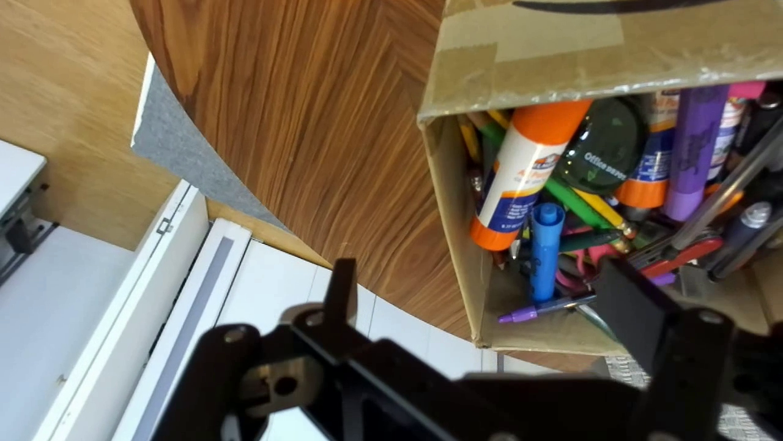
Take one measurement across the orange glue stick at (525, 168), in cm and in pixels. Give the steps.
Physical size ≈ 2.6 cm
Opposite edges: (498, 153), (547, 180)
Apparent size = √((547 − 498)² + (180 − 153)²) = 56 px
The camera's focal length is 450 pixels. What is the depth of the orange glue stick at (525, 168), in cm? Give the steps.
Distance from the camera = focal length × physical size ÷ apparent size = 450 × 2.6 ÷ 56 = 20.9 cm
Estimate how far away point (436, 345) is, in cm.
231.1
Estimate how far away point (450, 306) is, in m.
0.522
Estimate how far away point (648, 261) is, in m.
0.292
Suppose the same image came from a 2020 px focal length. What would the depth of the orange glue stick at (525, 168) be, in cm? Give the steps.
Distance from the camera = focal length × physical size ÷ apparent size = 2020 × 2.6 ÷ 56 = 93.8 cm
